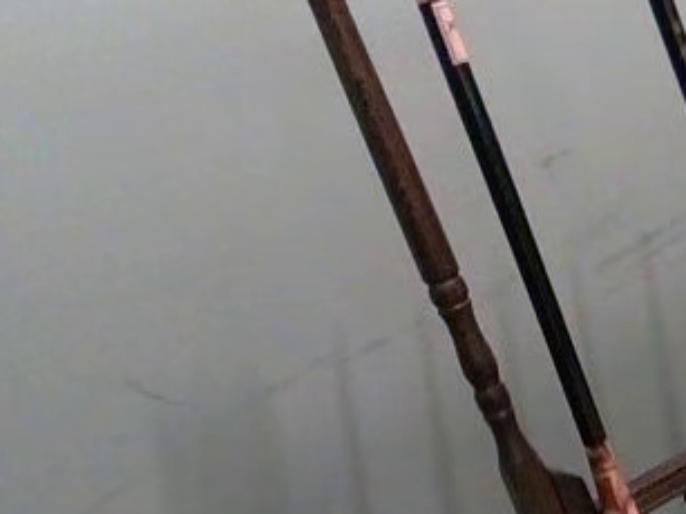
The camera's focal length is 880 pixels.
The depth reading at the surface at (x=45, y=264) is 36.1 centimeters.
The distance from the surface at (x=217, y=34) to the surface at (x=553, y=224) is 17.0 centimeters.
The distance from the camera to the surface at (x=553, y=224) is 40.9 centimeters.
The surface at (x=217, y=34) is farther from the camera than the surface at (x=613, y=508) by 9.9 centimeters.
